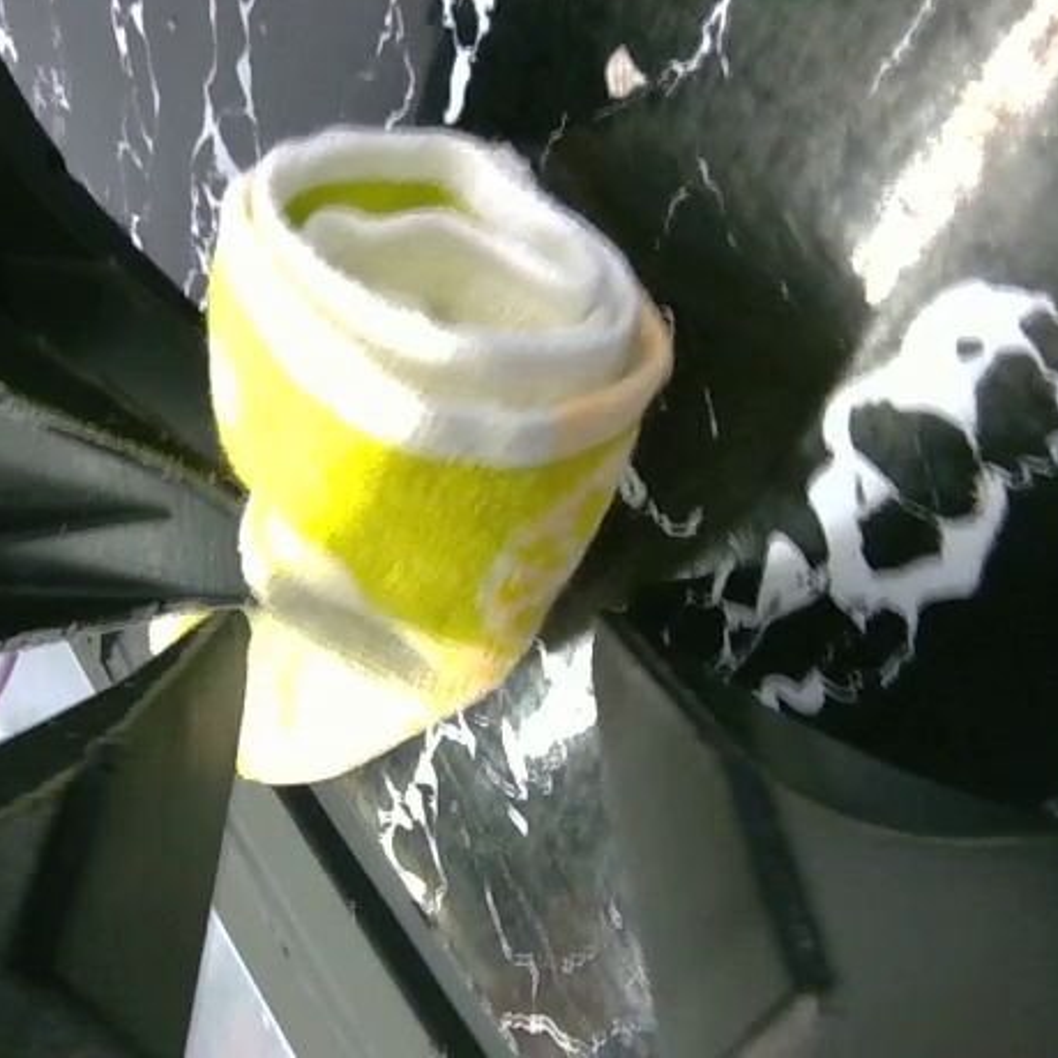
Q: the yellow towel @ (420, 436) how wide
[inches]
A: approx. 2.0 inches
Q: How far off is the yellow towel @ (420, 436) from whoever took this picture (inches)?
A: approx. 3.8 inches
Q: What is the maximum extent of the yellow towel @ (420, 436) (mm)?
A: approx. 80 millimetres
